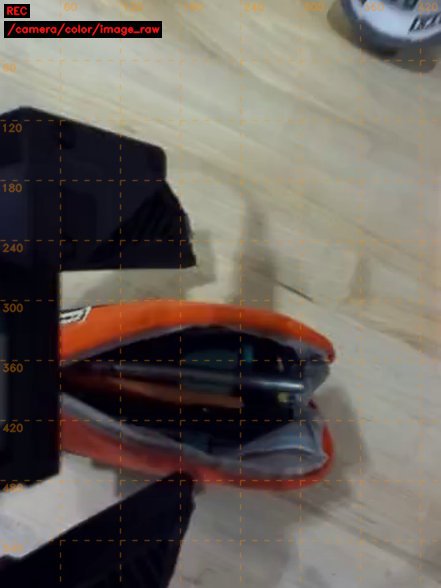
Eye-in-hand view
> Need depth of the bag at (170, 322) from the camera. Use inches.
8.9
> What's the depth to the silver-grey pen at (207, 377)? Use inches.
11.4
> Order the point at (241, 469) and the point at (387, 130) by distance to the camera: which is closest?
point at (241, 469)
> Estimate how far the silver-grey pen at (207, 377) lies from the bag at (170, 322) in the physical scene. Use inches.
2.9
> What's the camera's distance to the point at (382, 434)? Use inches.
12.8
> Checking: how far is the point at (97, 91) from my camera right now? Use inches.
13.1
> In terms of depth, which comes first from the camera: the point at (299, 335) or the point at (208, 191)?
point at (299, 335)
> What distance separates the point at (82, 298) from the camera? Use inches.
12.7
